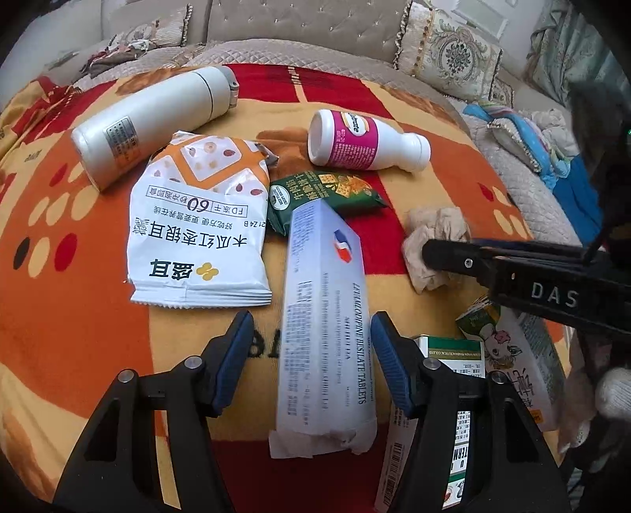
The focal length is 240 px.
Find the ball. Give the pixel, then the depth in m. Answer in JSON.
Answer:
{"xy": [434, 233], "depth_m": 0.135}

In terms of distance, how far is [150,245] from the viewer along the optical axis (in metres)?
0.10

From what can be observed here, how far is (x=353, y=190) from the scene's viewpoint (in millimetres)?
161

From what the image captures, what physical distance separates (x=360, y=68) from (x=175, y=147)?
1.02 m

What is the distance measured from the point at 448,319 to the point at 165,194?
195 mm

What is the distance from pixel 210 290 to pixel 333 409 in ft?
0.26

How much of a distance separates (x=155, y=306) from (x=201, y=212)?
0.06 meters

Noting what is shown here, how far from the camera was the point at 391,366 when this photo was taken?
0.279 ft

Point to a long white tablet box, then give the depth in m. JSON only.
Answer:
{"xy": [323, 316], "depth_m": 0.100}

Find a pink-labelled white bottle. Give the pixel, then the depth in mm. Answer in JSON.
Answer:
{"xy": [363, 142], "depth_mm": 169}

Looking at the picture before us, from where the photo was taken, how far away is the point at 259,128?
215 mm

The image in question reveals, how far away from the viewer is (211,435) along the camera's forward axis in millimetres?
88

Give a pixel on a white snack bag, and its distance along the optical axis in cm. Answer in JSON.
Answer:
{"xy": [201, 221], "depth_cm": 12.3}

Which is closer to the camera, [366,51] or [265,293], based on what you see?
[265,293]

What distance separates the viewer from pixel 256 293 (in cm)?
11.8

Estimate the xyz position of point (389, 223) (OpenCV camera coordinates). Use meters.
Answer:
(0.059, -0.027, 0.179)

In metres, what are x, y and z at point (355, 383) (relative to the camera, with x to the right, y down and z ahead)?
(0.018, 0.054, 0.093)

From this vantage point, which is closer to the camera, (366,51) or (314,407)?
(314,407)

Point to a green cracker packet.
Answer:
(327, 193)

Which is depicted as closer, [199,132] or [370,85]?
[199,132]

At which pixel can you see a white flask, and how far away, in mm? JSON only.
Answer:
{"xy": [158, 118], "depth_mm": 143}

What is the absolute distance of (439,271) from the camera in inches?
5.30

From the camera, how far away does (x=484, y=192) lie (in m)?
0.25
